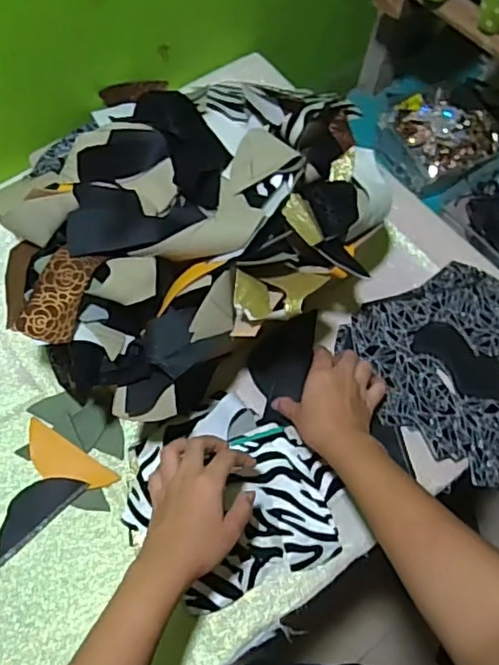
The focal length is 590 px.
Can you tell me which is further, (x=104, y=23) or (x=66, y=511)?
(x=104, y=23)

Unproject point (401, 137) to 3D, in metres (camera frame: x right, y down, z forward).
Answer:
(0.227, -0.293, 0.914)

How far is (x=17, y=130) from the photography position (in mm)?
690

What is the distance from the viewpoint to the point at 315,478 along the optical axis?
0.597m

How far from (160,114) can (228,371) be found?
268mm

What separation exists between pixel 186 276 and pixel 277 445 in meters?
0.193

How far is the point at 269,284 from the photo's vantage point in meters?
0.564

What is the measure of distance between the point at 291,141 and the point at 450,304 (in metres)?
0.260

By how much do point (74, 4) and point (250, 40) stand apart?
285 mm

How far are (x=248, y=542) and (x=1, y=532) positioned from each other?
0.238 m

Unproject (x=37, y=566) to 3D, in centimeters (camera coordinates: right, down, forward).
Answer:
(-20.1, 22.1, 53.7)

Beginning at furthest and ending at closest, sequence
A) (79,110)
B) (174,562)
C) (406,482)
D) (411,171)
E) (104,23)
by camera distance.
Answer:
(411,171) → (79,110) → (104,23) → (406,482) → (174,562)

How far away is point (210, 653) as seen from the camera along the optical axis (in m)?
0.513

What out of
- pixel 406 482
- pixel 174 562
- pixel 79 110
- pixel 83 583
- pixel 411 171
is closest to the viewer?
pixel 174 562

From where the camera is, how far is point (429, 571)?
16.01 inches

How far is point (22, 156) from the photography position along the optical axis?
28.45 inches

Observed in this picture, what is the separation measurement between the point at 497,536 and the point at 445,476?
3.065 ft

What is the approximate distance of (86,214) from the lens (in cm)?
53.8

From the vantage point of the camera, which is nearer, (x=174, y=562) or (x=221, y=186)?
(x=174, y=562)

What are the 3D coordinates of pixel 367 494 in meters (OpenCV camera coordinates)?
(0.095, 0.132, 0.481)

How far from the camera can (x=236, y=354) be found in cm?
63.7

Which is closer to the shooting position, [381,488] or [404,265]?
[381,488]

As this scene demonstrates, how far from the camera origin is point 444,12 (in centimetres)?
77.5
